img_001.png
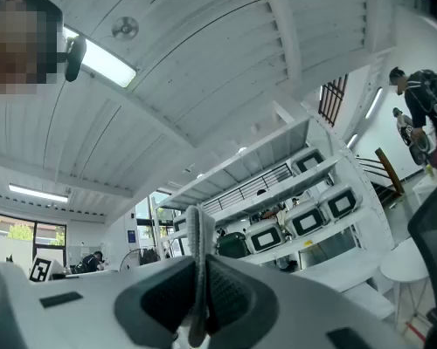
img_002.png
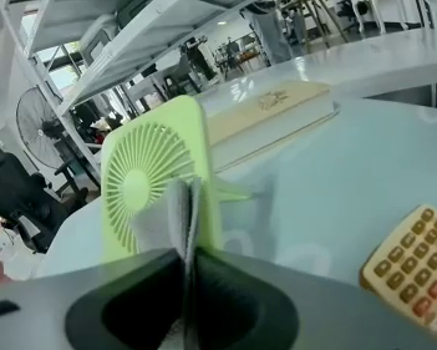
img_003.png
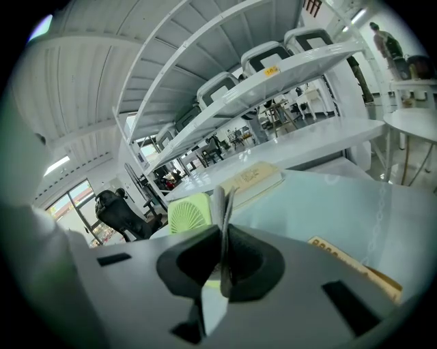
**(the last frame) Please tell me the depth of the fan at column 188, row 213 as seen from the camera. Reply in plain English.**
Looks like 0.18m.

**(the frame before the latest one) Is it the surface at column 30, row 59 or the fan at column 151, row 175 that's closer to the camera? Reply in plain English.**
It looks like the fan at column 151, row 175 is nearer.

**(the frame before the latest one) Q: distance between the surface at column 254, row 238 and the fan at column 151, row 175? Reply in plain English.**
Straight line: 0.11m.

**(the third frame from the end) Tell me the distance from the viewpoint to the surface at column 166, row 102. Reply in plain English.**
Close to 1.52m.

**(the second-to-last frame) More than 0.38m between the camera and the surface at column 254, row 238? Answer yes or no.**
No.

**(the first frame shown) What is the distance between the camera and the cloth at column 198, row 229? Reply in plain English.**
About 0.10m.

